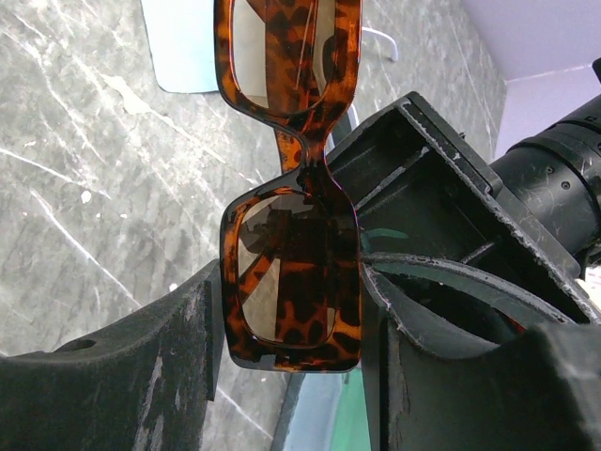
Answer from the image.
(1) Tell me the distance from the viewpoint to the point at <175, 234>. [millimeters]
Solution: 333 millimeters
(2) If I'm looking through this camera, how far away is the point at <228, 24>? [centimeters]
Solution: 12.4 centimeters
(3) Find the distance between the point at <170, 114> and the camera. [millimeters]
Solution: 332 millimeters
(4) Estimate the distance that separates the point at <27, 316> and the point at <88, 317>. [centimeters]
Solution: 3.7 centimeters
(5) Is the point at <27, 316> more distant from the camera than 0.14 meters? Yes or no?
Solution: Yes
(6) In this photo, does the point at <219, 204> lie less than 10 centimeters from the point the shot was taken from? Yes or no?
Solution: No
